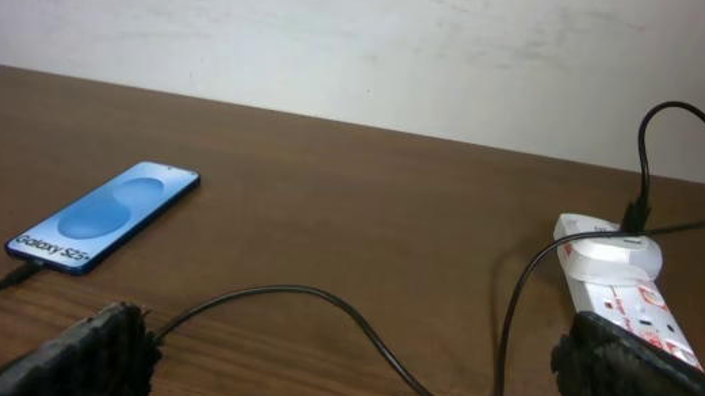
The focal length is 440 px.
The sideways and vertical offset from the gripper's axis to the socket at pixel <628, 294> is 8.1 inches to the right and 6.1 inches down.
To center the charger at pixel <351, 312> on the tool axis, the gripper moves 0.3 inches to the left and 6.3 inches down.
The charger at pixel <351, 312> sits 9.4 inches from the gripper's fingertips.
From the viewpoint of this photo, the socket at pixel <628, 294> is 13.2 inches away.
